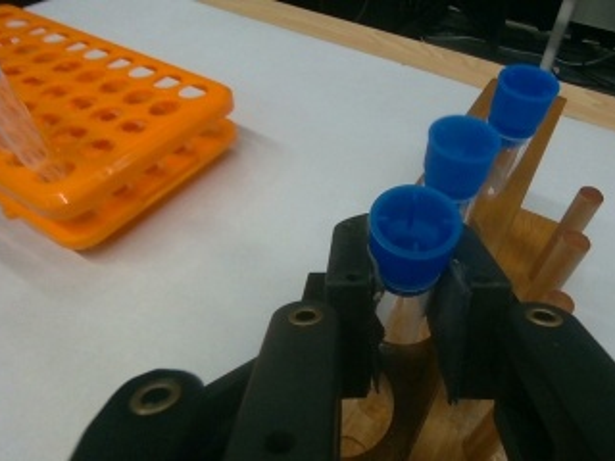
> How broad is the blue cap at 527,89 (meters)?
0.014 meters
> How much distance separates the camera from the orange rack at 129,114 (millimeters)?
233 millimeters
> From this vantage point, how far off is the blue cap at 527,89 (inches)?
4.6 inches
